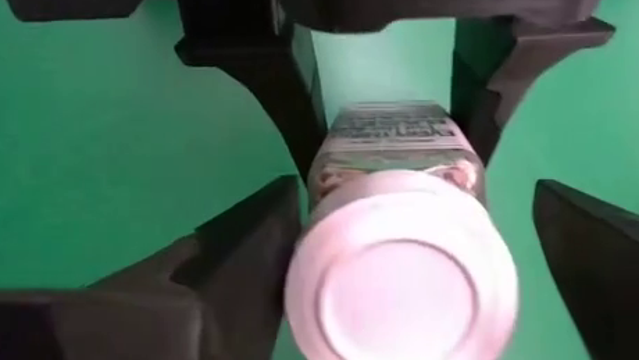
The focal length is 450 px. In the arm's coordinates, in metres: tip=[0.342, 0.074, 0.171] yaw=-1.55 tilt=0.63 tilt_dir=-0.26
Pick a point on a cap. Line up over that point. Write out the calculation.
Cap: pixel (402, 270)
Spot straight below the gripper: (423, 194)
Gap right in the image ≈ -0.013 m
Gap up in the image ≈ -0.015 m
Image right, in the arm's axes = (cos(yaw), sin(yaw)) = (cos(-1.55), sin(-1.55)) = (0.021, -1.000)
Image up, in the arm's axes = (-sin(yaw), cos(yaw)) = (1.000, 0.021)
Move = gap right * image right + gap up * image up = -0.013 * (0.021, -1.000) + (-0.015) * (1.000, 0.021) = (-0.015, 0.013) m
Goal = tip + move = (0.342, 0.074) + (-0.015, 0.013) = (0.327, 0.087) m
Distance to move = sqrt((-0.015)^2 + 0.013^2) = 0.01985 m
Already lined up (within 0.02 m)? 0.01985 < 0.02, so yes
